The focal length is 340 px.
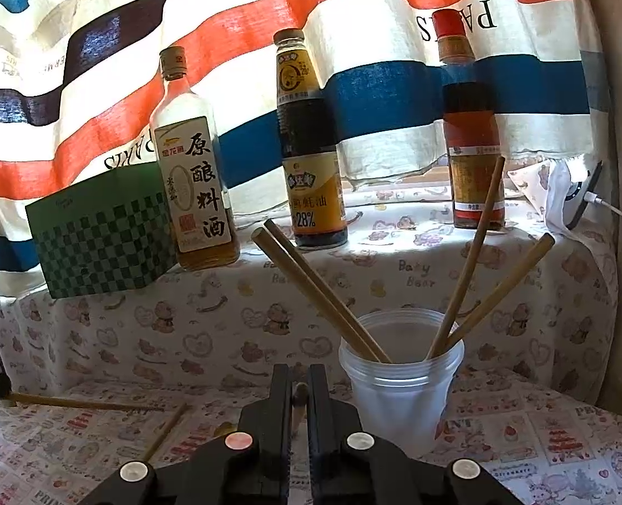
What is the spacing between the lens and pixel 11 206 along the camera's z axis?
0.374 metres

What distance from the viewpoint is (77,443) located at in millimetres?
270

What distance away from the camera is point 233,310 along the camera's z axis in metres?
0.346

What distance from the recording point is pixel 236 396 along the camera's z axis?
14.08 inches

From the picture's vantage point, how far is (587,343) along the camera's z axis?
0.305 meters

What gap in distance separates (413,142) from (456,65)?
12.6 cm

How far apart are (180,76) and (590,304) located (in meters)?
0.528

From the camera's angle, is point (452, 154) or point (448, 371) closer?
point (448, 371)

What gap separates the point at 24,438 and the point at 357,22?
0.602 meters

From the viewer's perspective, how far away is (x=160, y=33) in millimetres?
336

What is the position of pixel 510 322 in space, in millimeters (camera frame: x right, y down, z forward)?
(215, 70, 315)

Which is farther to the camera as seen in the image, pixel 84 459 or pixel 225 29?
pixel 225 29

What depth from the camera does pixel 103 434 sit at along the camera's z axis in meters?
0.290

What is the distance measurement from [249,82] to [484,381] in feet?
1.367

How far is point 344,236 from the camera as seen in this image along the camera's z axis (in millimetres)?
366

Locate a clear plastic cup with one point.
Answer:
(401, 383)

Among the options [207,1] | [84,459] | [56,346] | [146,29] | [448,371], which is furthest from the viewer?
[56,346]

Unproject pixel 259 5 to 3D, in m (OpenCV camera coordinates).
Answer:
(-0.055, -0.287, 0.314)
